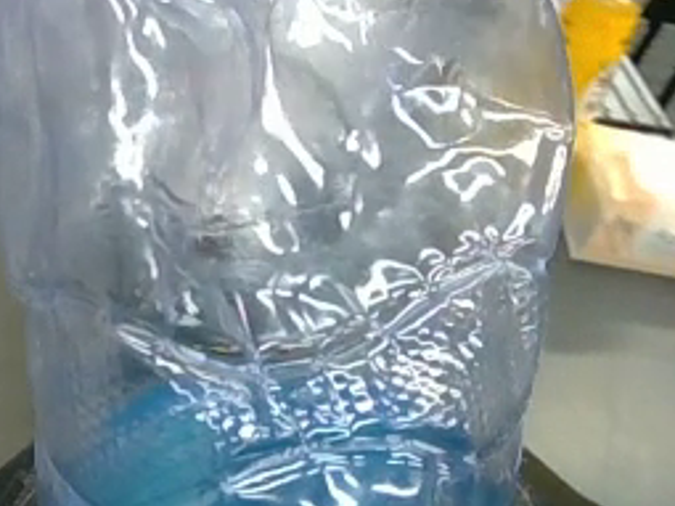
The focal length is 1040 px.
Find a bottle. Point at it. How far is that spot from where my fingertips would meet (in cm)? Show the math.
Where the fingertips would meet: at (279, 435), depth ≈ 14.9 cm
Bottle: at (273, 112), depth ≈ 8.6 cm
Forward = object depth - fingertip depth = 8.6 - 14.9 = -6.3 cm
Right of the fingertips ≈ -0.1 cm
Down from the fingertips ≈ -3.5 cm
Total distance = √(forward² + right² + down²) = √((-6.3)² + (-0.1)² + (-3.5)²) = 7.2 cm
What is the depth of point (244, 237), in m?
0.085
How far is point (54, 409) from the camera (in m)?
0.091
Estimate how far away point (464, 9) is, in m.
0.091
